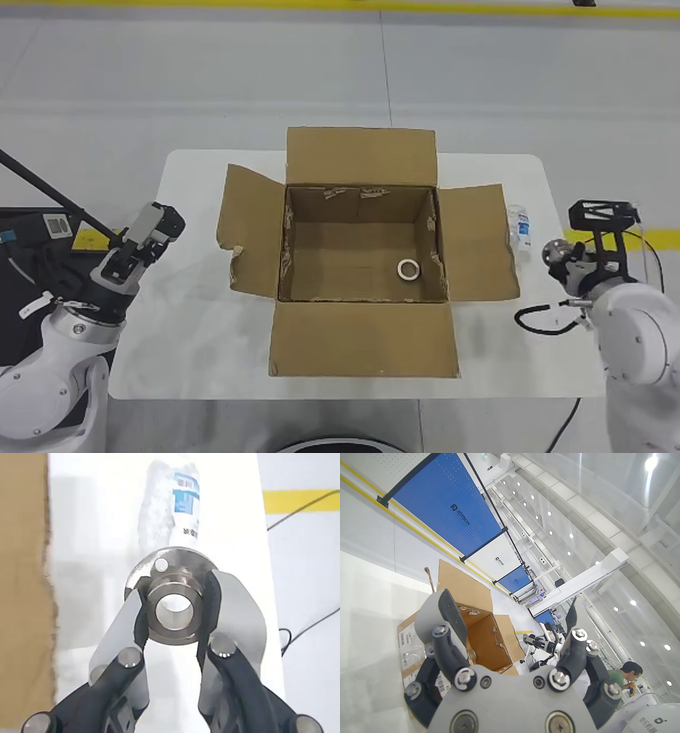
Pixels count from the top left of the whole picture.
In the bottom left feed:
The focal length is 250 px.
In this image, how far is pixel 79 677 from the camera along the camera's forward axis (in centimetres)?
34.1

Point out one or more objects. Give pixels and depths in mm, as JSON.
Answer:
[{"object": "wrapped bottle", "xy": [171, 504], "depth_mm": 300}, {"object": "metal flanged bushing", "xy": [174, 608], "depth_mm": 130}]

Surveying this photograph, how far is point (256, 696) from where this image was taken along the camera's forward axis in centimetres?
7.2

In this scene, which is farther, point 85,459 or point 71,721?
point 85,459

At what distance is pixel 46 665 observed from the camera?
0.579 ft

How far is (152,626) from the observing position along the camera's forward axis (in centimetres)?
13.2

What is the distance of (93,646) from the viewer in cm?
34.3

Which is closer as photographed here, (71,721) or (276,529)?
(71,721)

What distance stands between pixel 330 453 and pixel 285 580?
660 millimetres

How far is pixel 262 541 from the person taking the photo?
360 mm

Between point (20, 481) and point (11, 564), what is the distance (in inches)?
2.46

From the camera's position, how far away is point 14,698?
177mm

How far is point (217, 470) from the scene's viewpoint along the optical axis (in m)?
0.362

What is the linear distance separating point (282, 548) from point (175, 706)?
34.13 inches

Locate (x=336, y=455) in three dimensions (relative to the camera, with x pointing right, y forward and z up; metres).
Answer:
(0.770, 1.064, 0.629)

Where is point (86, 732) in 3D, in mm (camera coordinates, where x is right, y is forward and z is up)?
(-21, 67, -35)

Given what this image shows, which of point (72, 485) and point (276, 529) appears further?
point (276, 529)

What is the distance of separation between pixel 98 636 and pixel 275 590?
828mm
